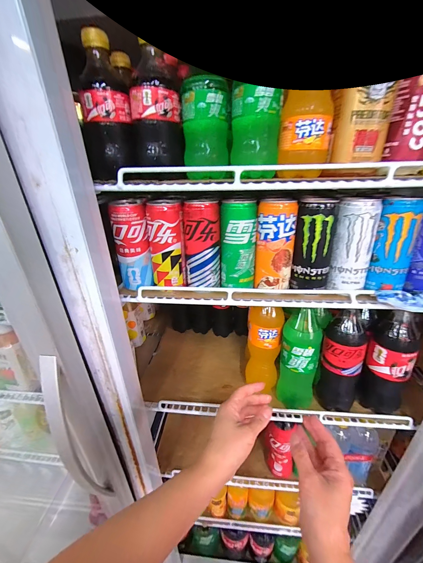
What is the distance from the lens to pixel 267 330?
1.574 feet

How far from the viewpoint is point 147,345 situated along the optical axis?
2.408 feet

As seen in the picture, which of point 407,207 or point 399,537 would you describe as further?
point 399,537

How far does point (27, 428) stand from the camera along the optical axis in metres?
0.670

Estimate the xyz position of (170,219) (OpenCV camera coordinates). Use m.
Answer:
(-0.061, -0.093, 0.359)

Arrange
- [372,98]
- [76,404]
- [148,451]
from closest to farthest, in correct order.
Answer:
[372,98] → [76,404] → [148,451]

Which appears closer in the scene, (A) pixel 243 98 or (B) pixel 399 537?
(A) pixel 243 98

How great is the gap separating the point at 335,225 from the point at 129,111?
0.322 meters

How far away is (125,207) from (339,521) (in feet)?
1.568

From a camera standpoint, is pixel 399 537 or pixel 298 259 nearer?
pixel 298 259

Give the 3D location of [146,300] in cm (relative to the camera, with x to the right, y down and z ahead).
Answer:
(-10.9, 3.2, 40.6)

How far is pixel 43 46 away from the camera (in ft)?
0.741

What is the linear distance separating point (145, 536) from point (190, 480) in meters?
0.064

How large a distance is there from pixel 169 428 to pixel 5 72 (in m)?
0.852

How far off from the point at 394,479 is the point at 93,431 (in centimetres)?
63.5

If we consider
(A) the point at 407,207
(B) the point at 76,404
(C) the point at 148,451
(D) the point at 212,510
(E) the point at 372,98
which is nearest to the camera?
(E) the point at 372,98

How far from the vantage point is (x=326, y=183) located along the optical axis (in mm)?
296

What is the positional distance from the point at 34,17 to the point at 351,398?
2.272 ft

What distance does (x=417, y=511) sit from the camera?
48.5 cm

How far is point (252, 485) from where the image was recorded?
0.626 metres

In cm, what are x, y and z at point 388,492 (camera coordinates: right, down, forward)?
(39.9, 47.6, 54.1)

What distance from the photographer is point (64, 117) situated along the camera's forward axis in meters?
0.252

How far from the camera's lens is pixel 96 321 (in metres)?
0.348
